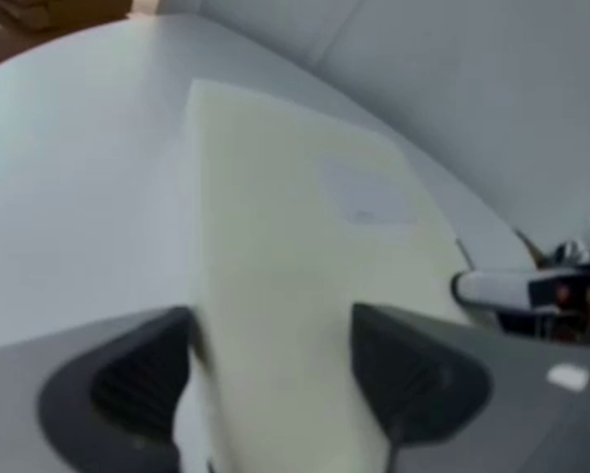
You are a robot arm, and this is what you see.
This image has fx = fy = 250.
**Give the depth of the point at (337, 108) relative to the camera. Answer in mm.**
405 millimeters

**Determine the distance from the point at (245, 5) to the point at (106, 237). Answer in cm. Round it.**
52 centimeters

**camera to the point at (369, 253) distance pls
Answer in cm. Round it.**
16 centimeters

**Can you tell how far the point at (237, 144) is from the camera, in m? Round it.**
0.14 meters

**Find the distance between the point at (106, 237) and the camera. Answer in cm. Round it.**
13 centimeters

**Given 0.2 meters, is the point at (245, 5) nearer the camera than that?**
Nope

